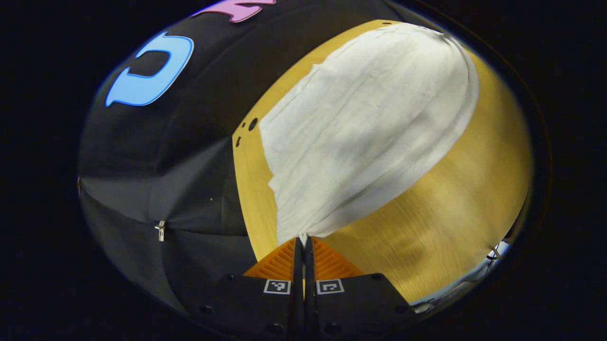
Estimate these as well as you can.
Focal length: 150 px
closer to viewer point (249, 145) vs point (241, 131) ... Point (249, 145)
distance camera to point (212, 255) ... 459 mm
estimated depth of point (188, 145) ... 464 mm
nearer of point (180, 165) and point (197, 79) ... Point (197, 79)
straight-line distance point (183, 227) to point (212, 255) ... 177 mm
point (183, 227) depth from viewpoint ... 438 mm
